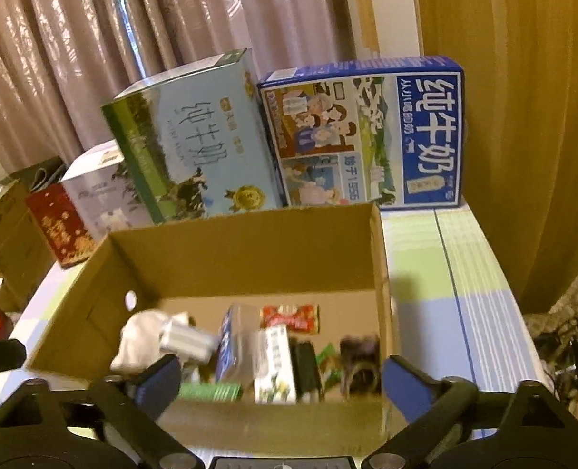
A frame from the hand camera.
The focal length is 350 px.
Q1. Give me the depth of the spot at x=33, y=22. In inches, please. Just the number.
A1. 41.2

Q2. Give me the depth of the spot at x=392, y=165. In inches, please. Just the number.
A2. 20.0

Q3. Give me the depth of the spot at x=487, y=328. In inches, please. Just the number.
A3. 13.8

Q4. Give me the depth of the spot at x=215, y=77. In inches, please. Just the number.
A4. 16.2

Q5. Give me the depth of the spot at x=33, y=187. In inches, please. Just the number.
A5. 49.4

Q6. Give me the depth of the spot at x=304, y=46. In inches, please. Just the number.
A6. 49.1

